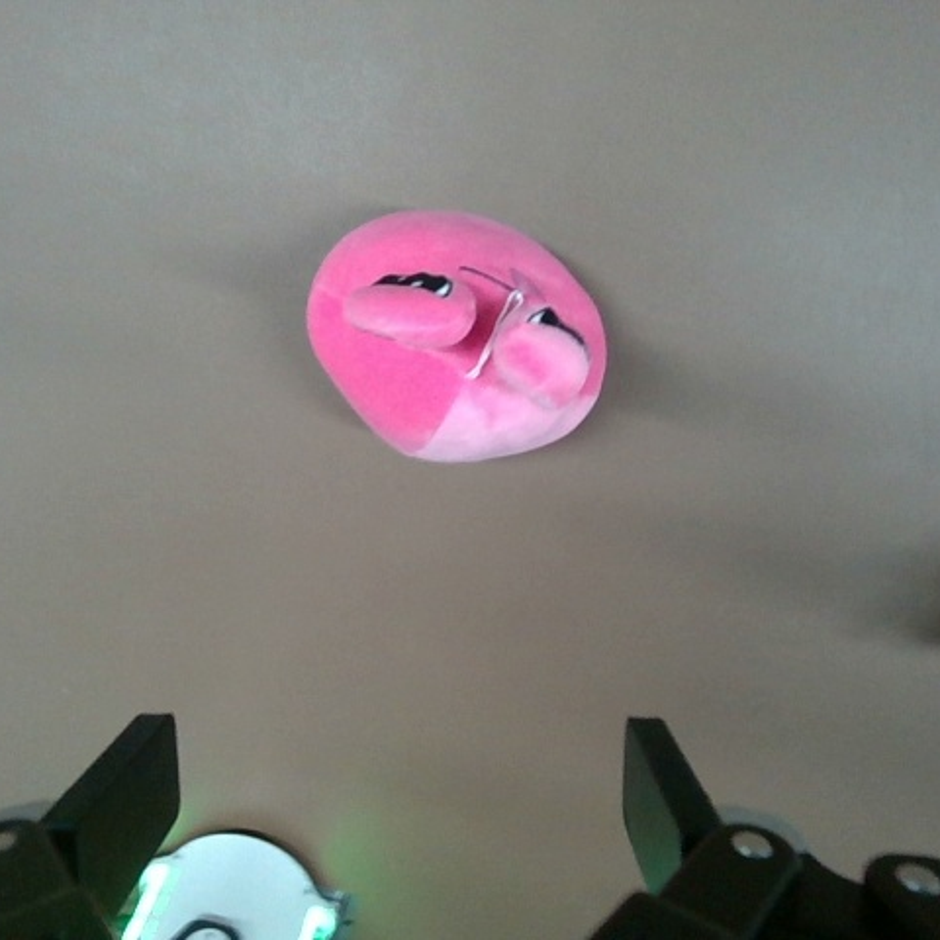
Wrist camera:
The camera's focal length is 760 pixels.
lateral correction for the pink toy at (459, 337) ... right
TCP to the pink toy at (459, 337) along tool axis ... 0.213 meters
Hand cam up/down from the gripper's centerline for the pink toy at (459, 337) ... up
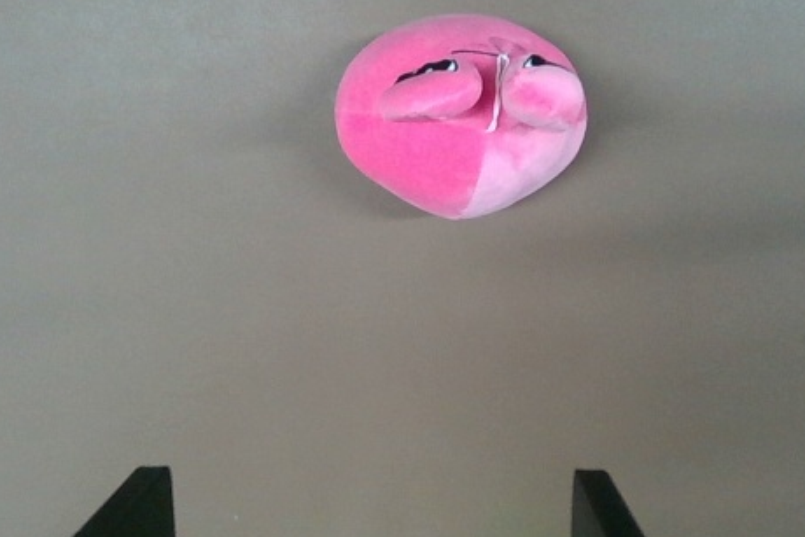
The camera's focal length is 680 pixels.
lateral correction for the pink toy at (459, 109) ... right
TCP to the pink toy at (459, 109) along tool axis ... 0.259 meters
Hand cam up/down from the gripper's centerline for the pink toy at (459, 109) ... up
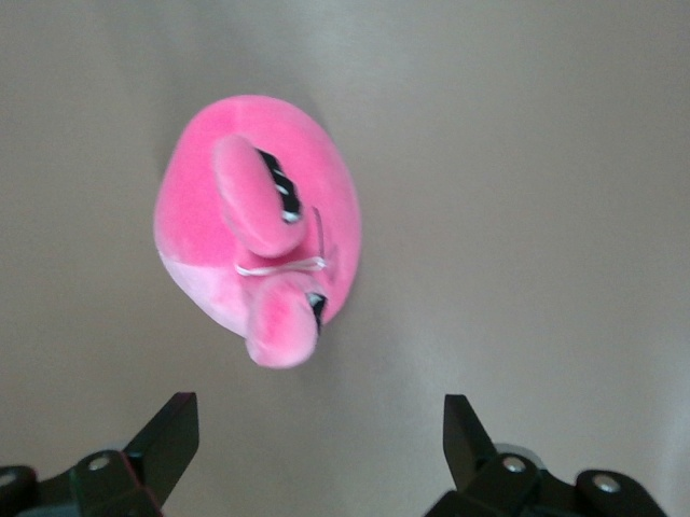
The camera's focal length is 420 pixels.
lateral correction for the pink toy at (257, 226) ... left
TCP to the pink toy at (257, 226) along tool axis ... 0.043 meters
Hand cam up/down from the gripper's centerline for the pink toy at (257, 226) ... up
